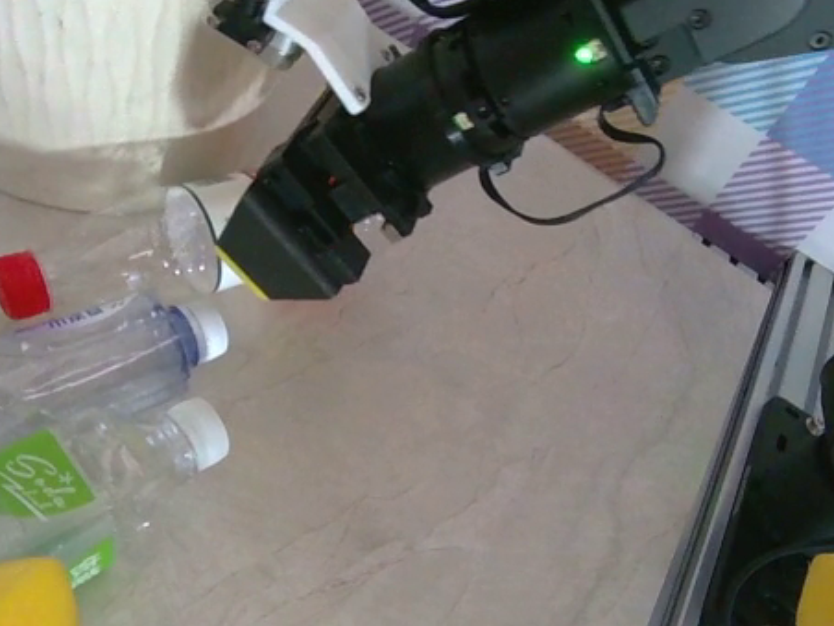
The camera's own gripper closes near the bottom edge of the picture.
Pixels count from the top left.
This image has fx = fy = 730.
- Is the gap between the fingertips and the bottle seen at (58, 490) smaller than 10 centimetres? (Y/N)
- N
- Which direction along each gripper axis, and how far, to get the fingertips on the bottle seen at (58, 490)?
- 14.2 centimetres left, 10.5 centimetres down, 15.0 centimetres forward
